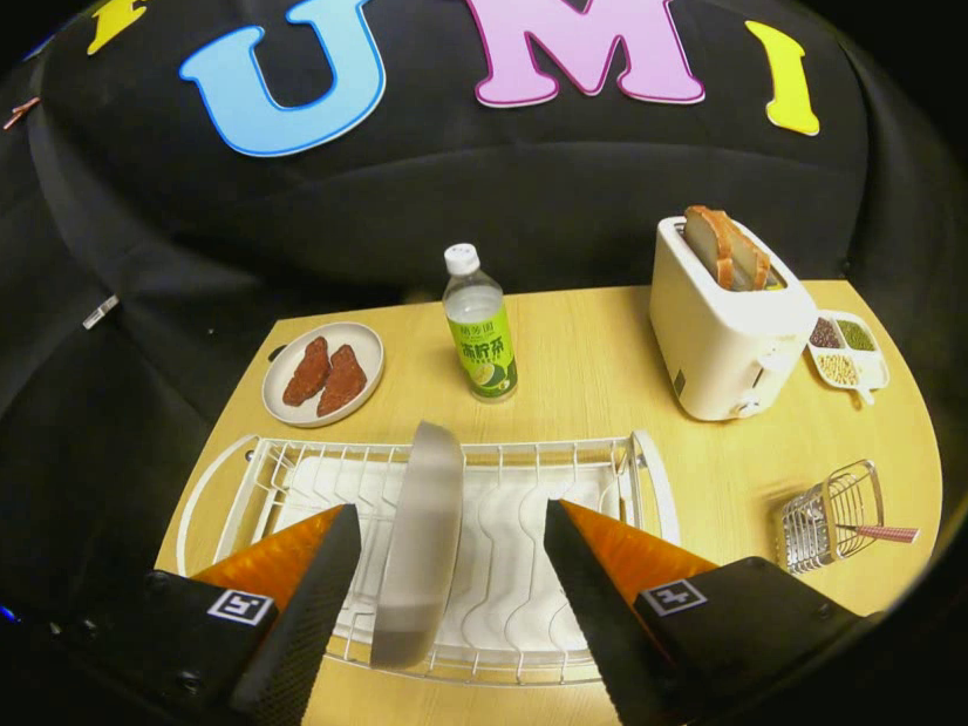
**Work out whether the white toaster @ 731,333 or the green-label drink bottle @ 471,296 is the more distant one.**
The green-label drink bottle is deeper.

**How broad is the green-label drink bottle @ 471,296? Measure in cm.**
It's about 5.5 centimeters across.

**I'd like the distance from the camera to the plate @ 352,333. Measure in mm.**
Depth: 598 millimeters.

